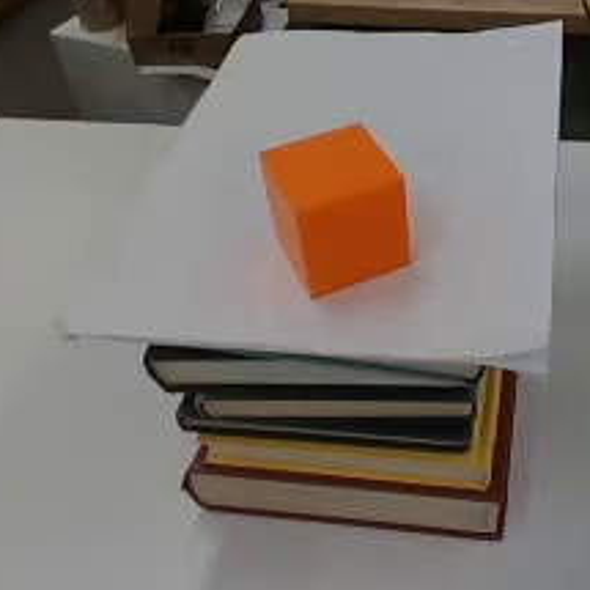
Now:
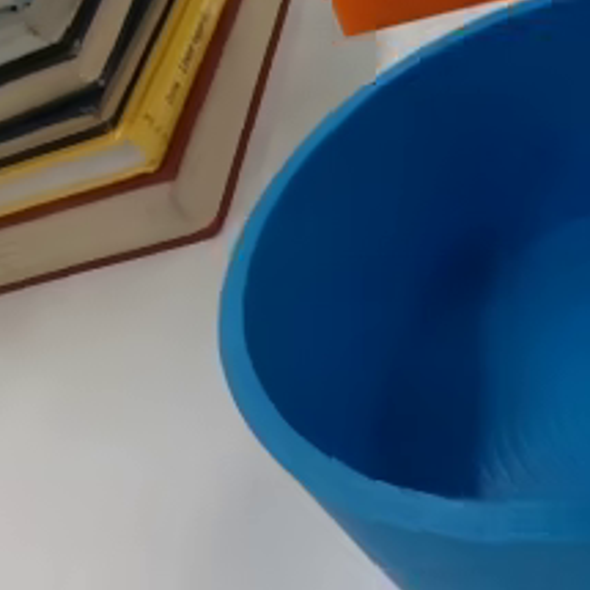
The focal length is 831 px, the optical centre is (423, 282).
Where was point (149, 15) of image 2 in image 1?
hidden
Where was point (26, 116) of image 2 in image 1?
[404, 420]
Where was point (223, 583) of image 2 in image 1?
out of view
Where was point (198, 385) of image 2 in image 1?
out of view
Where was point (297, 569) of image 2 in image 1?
out of view
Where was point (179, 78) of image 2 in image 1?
[502, 390]
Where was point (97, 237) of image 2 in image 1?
[400, 509]
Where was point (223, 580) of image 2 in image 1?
out of view
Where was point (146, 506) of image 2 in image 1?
out of view
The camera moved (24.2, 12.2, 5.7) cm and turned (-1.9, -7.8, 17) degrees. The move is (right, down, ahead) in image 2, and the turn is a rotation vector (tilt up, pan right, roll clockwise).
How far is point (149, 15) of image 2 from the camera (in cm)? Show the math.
Same point in image 1: hidden, so can't triangulate
Depth by eye ≈ 41.3 cm
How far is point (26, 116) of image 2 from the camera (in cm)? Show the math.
Same point in image 1: (404, 420)
Lens distortion: small
Without the rotation = (404, 420) rotated by (1.9, 7.8, -17) degrees = (553, 376)
Disparity in x = 553 - 26 = 527 px
Pixels from centre = 553 - 423 = 130 px
Depth = (focal length × move right - pixels from centre × move ahead) / disparity = (831 × 24.2 - 130 × 5.7) / 527 = (20110.2 - 741) / 527 = 19369.2 / 527 = 36.8 cm
